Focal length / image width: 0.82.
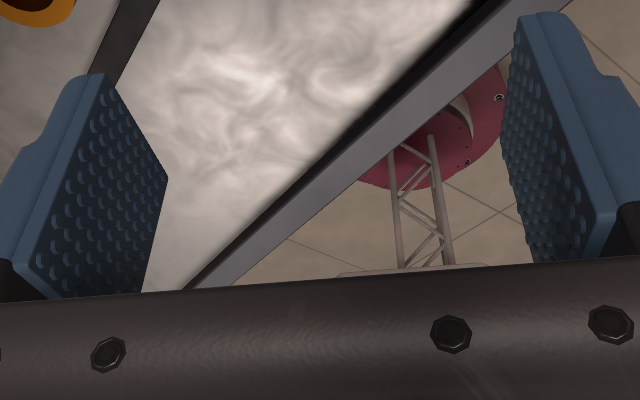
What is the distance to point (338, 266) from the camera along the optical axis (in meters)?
2.192

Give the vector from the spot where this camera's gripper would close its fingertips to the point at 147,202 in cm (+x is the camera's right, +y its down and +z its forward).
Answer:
(-4.3, 2.3, 0.6)

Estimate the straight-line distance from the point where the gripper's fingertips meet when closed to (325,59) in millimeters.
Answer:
324

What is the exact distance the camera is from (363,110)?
483 millimetres

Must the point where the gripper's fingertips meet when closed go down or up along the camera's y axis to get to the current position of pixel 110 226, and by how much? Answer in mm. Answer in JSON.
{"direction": "down", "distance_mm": 28}

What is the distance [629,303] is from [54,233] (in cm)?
9.2

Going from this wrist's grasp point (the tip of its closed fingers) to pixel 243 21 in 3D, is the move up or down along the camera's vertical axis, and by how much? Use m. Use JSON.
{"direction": "up", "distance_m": 0.117}

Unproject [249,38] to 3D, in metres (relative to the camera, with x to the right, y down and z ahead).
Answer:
(-0.057, -0.130, 0.424)

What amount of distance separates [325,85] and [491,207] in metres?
1.537

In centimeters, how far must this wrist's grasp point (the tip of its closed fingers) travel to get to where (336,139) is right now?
38.5

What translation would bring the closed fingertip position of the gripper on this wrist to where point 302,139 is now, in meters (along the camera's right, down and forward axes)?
(-0.016, -0.036, 0.383)

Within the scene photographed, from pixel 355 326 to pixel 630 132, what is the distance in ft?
0.183

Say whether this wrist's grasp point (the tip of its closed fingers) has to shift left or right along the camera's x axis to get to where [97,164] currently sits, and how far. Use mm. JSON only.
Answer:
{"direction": "left", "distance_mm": 46}

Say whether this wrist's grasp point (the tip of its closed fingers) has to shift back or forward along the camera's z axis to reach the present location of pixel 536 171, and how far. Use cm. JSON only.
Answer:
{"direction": "back", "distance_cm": 2.6}

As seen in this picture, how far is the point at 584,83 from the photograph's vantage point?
9.2cm

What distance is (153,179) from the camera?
0.458 feet

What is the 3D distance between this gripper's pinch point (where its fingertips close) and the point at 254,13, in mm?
306

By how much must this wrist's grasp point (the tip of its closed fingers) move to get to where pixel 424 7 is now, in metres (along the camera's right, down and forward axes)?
(0.080, -0.124, 0.271)

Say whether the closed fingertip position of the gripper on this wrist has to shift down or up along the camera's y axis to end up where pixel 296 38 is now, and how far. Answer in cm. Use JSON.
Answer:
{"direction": "up", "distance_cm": 10.7}

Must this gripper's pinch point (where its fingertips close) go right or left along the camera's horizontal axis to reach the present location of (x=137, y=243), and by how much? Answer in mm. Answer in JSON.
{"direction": "left", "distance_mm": 43}
